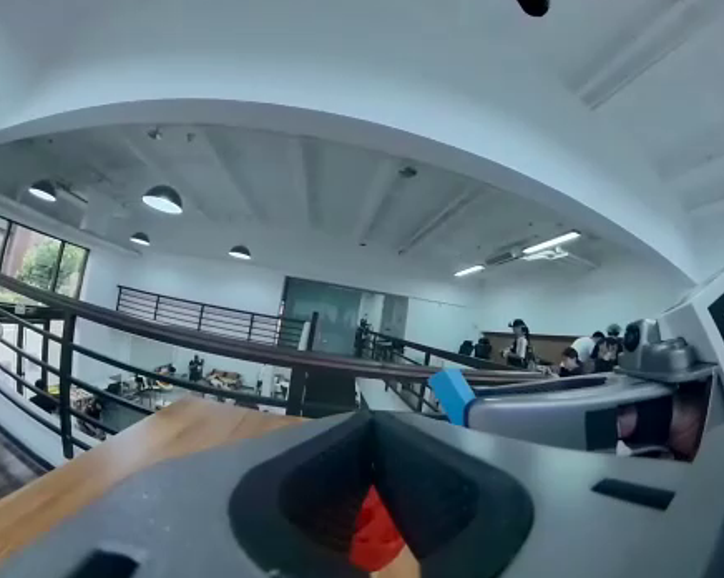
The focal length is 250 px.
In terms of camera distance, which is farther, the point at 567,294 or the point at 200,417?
the point at 567,294

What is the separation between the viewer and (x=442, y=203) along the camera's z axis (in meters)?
4.503

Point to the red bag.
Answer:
(374, 527)

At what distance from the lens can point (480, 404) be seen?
11.6 cm

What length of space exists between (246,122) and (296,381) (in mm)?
1419

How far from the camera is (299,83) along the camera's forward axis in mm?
1140

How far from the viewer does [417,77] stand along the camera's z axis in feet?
4.209

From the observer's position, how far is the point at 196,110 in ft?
3.650

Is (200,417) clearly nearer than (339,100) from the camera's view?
Yes

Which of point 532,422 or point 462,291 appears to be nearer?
point 532,422

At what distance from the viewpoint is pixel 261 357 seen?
1.020 m

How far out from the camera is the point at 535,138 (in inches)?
54.52

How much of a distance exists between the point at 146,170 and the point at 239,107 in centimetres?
498.0

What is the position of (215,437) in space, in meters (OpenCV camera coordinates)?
(-0.437, 0.439, 0.624)

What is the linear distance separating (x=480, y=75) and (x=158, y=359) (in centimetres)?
921.6

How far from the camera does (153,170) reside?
158.49 inches

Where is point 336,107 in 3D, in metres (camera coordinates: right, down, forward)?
(-0.139, -0.950, 1.146)

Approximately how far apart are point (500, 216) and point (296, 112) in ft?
14.425
